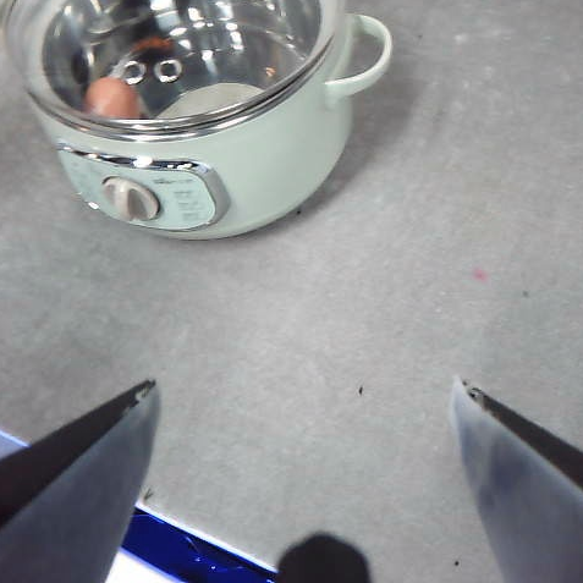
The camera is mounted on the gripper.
Prompt: Does the reddish-brown egg @ x=111, y=97 appear to the left or to the right of the pot @ x=270, y=157 in the frame?
Response: Left

Prompt: Are the gripper's fingertips right or left of the lid @ x=221, y=47 from this viewpoint?
Response: Right

Prompt: up or down in the image to move the gripper away from the reddish-brown egg @ x=111, y=97?
Response: Down

Prompt: From what you can see on screen, is the lid @ x=221, y=47 up or down from the pot @ x=270, y=157?
Response: Up

Prompt: Would a 70 centimeters forward shift leave the gripper's fingertips short of the lid @ x=221, y=47?
Response: No

